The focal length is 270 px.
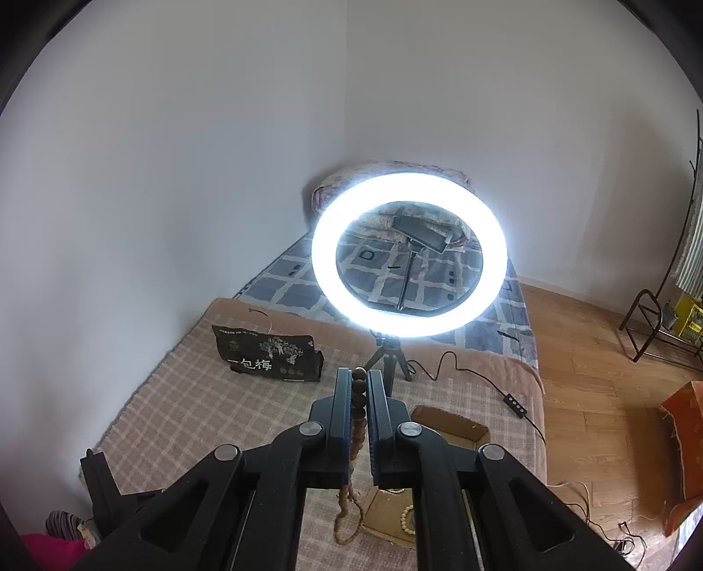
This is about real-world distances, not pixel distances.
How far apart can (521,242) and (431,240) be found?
153.2 cm

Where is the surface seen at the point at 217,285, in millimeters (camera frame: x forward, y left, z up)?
(802, 446, 65)

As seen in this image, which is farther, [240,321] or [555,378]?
[555,378]

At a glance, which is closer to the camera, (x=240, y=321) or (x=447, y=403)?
(x=447, y=403)

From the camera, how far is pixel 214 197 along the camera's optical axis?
2.240ft

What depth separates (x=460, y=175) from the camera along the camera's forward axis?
117.9cm

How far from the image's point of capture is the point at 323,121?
44.42 inches

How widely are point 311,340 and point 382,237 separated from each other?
825mm

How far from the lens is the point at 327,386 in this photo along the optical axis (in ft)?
1.95

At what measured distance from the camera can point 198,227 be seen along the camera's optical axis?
26.02 inches

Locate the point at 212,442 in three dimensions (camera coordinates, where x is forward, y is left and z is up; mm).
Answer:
(456, 295, -288)

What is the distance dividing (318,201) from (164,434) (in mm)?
1086

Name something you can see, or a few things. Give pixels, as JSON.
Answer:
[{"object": "long brown bead necklace", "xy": [357, 398]}]

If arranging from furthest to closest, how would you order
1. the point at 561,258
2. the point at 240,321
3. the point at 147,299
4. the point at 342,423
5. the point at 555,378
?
the point at 561,258 → the point at 555,378 → the point at 240,321 → the point at 147,299 → the point at 342,423

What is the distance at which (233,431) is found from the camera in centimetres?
48.5

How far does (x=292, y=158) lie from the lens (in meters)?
1.00

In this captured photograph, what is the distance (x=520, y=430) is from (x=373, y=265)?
2.553 ft

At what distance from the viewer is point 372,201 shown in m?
0.28
